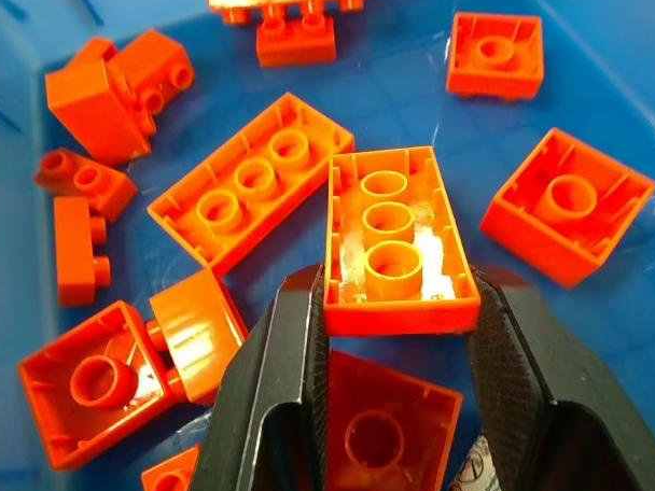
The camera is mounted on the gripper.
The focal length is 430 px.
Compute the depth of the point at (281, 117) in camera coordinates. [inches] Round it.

approximately 6 inches

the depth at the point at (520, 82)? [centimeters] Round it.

approximately 15 centimeters

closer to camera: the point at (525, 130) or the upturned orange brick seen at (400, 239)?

the upturned orange brick seen at (400, 239)

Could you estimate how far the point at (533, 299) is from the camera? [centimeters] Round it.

approximately 7 centimeters

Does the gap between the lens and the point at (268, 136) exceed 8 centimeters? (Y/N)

Y

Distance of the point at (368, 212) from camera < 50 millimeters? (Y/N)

N

